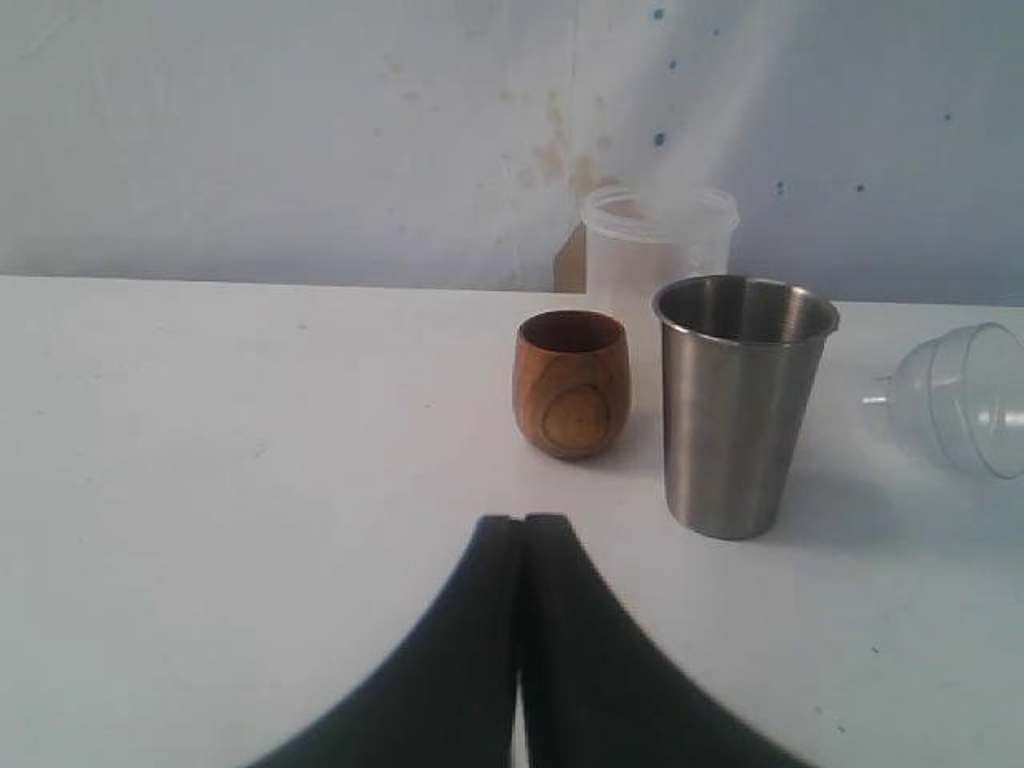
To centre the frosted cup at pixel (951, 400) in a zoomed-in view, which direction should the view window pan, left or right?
right
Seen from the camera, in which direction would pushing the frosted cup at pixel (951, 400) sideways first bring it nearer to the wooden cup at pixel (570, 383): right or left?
left
